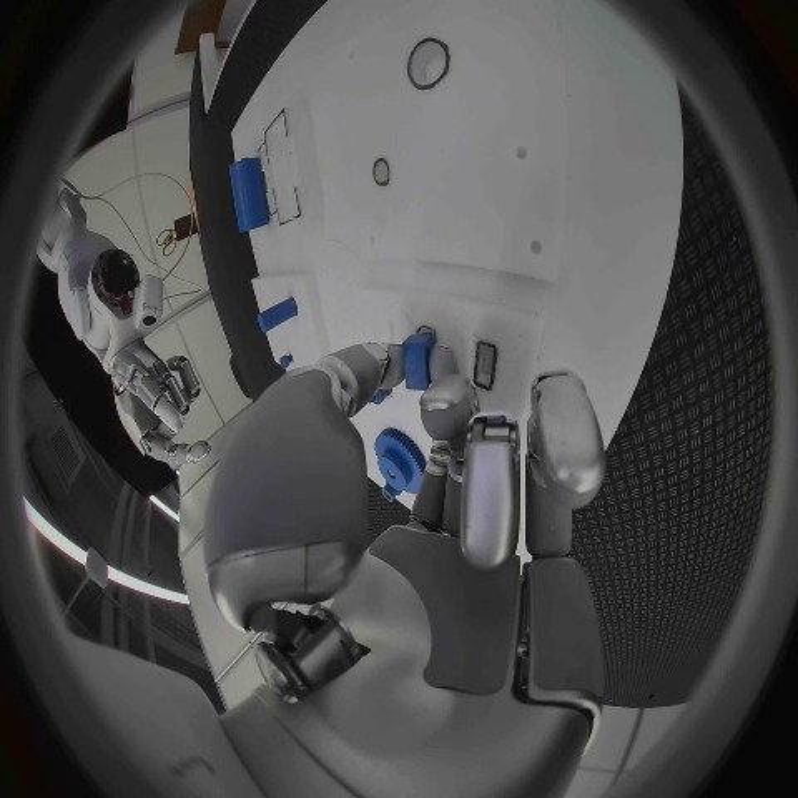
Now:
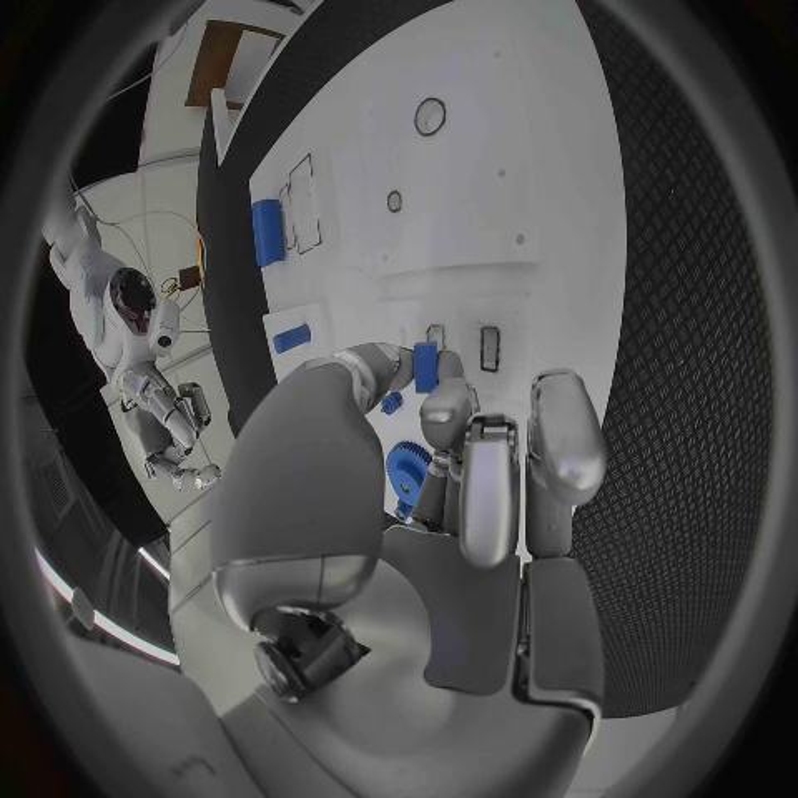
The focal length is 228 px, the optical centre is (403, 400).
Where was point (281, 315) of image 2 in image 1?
[269, 281]
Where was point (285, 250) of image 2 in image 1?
[268, 213]
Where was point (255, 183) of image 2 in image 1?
[236, 137]
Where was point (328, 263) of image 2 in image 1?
[312, 233]
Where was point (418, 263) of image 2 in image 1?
[408, 252]
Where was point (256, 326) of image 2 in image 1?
[249, 284]
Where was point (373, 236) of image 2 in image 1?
[357, 211]
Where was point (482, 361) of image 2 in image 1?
[476, 374]
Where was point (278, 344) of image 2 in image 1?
[262, 322]
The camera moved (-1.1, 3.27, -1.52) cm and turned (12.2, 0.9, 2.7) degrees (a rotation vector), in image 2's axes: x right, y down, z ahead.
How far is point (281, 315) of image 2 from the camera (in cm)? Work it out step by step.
Same point in image 1: (269, 281)
Lens distortion: too large to triangulate
Depth ≈ 24.9 cm
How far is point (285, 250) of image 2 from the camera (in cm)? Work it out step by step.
Same point in image 1: (268, 213)
Lens distortion: too large to triangulate
Depth ≈ 22.0 cm
